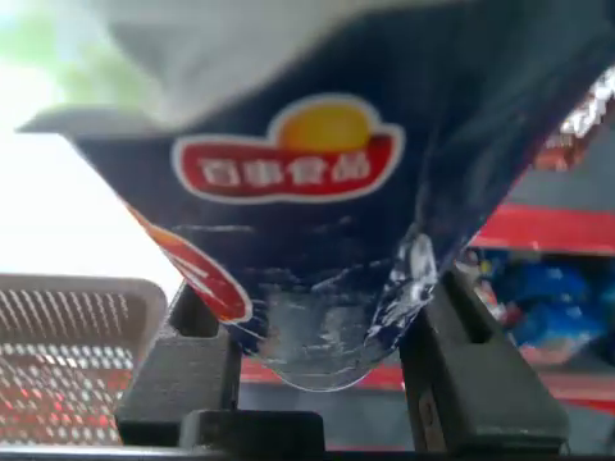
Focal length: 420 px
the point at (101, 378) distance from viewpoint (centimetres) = 39.2
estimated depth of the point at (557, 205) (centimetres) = 45.3
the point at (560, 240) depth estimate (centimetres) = 46.9
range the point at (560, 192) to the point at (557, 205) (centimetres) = 2.3
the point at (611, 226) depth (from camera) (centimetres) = 46.9
